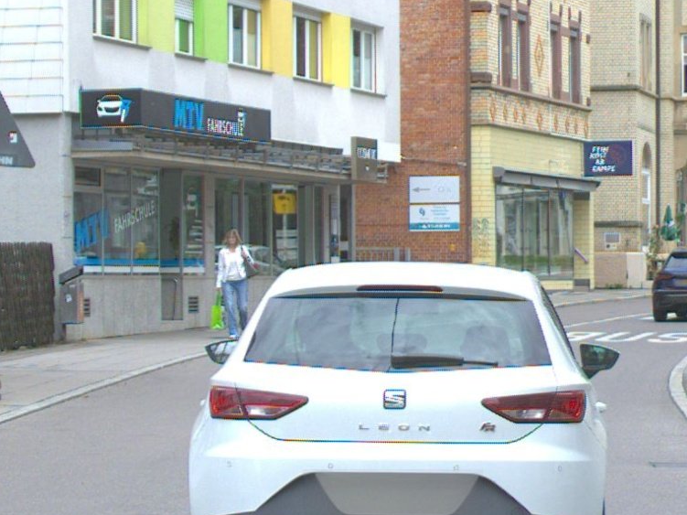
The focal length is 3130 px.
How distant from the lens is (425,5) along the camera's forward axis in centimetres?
6536

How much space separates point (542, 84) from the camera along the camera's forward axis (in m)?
74.1

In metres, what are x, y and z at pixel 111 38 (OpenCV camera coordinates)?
(-3.56, -3.33, 48.22)

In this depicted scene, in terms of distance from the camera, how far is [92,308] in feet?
155

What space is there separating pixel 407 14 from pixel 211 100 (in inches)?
591

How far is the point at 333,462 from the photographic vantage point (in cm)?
1207

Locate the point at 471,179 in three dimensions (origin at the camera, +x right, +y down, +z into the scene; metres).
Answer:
(2.95, -1.78, 72.34)

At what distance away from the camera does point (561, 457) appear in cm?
1211

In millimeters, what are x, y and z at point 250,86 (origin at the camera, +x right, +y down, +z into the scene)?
(-1621, -2954, 54592)

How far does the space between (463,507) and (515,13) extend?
6047cm

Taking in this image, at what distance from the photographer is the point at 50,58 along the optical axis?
4781cm

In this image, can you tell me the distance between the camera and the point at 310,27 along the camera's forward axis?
190 ft

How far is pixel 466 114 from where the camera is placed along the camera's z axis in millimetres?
72362

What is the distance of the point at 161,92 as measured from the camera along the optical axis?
48.0m
